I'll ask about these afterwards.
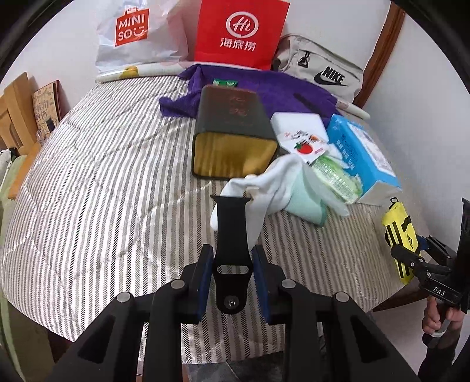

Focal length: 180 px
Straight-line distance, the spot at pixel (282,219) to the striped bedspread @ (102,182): 8.0 inches.
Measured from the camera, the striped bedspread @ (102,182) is 6.5 inches away.
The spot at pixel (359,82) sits 16.2 inches from the camera.
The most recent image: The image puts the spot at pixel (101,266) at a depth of 4.8 inches.
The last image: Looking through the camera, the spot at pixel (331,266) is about 6.5 inches away.
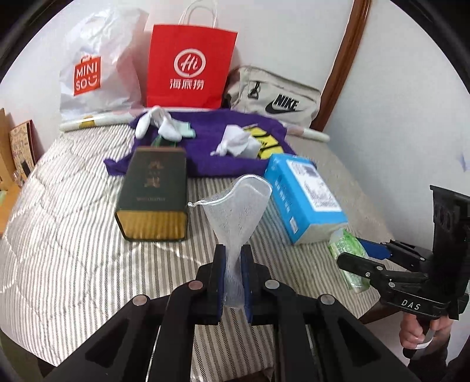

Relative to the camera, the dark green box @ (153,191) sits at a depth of 7.0 inches.
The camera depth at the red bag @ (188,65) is 14.4 inches.
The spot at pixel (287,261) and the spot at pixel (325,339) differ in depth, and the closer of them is the spot at pixel (325,339).
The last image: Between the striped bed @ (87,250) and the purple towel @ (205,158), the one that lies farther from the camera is the purple towel.
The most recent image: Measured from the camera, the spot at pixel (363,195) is 17.2 inches away.
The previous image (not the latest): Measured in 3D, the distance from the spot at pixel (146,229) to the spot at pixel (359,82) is 29.8 inches.
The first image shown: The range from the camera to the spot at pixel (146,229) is 6.0 inches.
